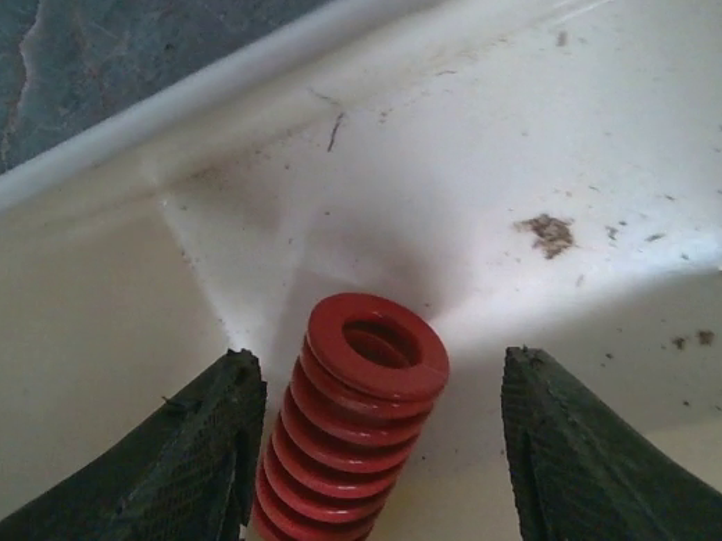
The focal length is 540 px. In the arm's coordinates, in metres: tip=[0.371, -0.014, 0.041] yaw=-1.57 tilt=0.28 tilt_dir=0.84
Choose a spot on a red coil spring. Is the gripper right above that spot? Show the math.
Red coil spring: at (370, 378)
Going straight down, the gripper lands at: (397, 385)
Offset right in the picture ≈ -0.005 m
Offset up in the picture ≈ 0.002 m
Picture right, in the arm's axes = (cos(yaw), sin(yaw)) = (cos(-1.57), sin(-1.57)) = (0.001, -1.000)
Picture up, in the arm's axes = (-sin(yaw), cos(yaw)) = (1.000, 0.001)
Move = offset right × picture right + offset up × picture up = -0.005 × (0.001, -1.000) + 0.002 × (1.000, 0.001) = (0.002, 0.005) m
Goal = tip + move = (0.371, -0.014) + (0.002, 0.005) = (0.373, -0.009) m
Length of the move = √(0.002² + 0.005²) = 0.005 m
Lined up (within 0.02 m)? 0.005 < 0.02, so yes
